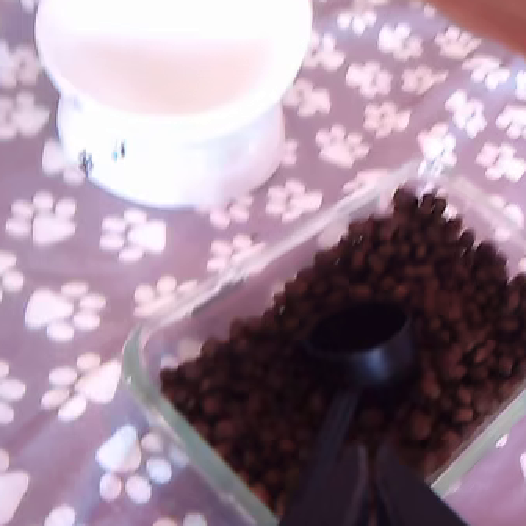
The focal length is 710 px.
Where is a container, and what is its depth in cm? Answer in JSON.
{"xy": [172, 39], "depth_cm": 38.0}
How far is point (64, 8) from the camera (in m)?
0.352
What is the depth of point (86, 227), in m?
0.347
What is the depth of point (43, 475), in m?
0.273
